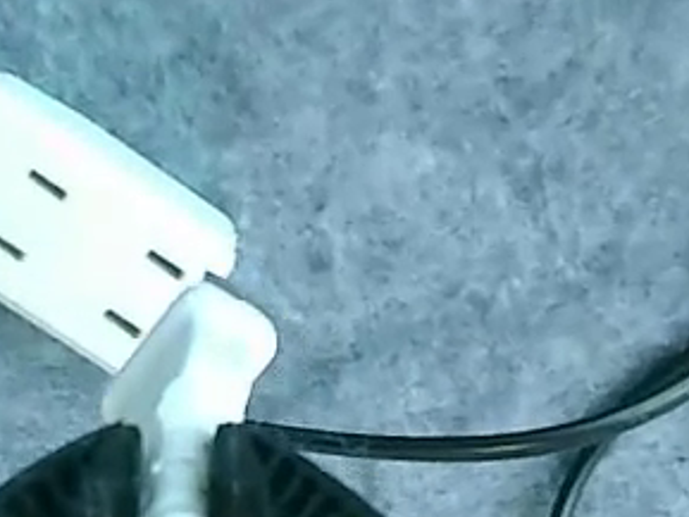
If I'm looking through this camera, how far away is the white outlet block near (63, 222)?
16.0 centimetres
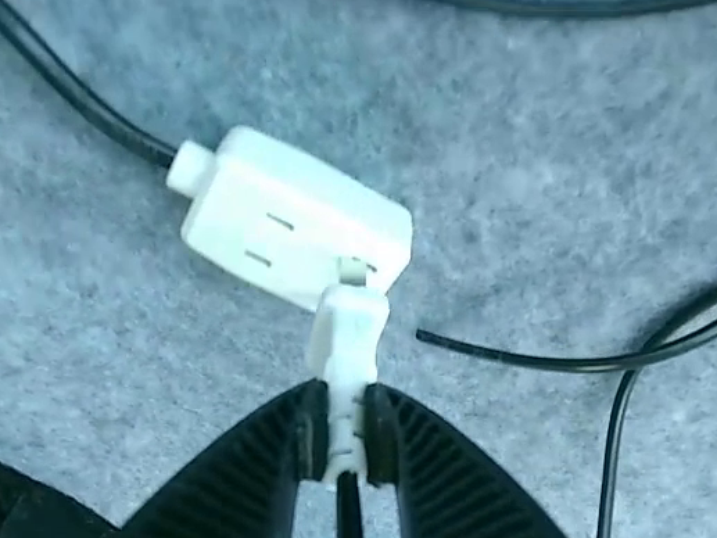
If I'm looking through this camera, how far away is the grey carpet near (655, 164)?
14.2 centimetres
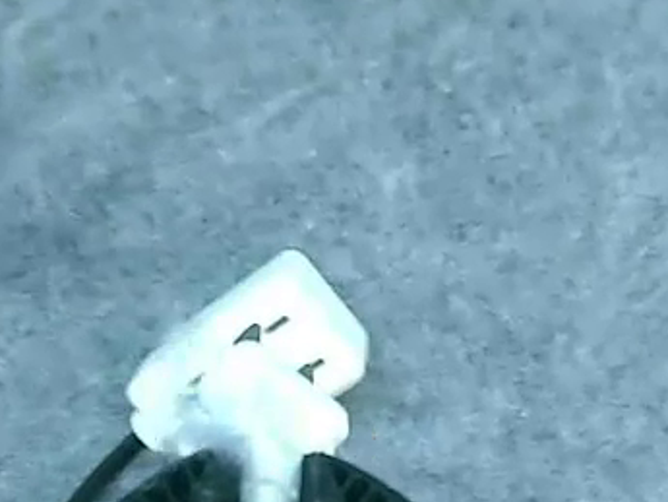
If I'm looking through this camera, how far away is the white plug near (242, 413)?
14.5 centimetres
